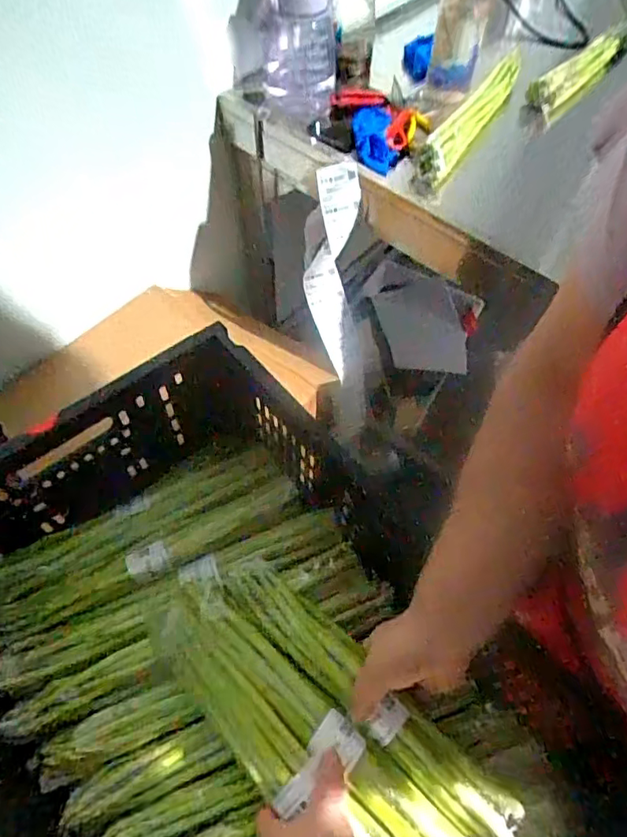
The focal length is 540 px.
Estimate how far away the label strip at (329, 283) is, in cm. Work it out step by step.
Opposite edges: (354, 161), (334, 370)
Real size ≈ 32.7 cm
Apparent size = sqrt((354 - 334)^2 + (370 - 161)^2) = 210 px
Distance = focal length * real size / apparent size = 540 * 32.7 / 210 = 84.1 cm
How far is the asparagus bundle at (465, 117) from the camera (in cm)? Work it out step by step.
Opposite edges: (519, 50), (414, 185)
Real size ≈ 26.6 cm
Apparent size = sqrt((519 - 414)^2 + (185 - 50)^2) = 171 px
Distance = focal length * real size / apparent size = 540 * 26.6 / 171 = 84.0 cm
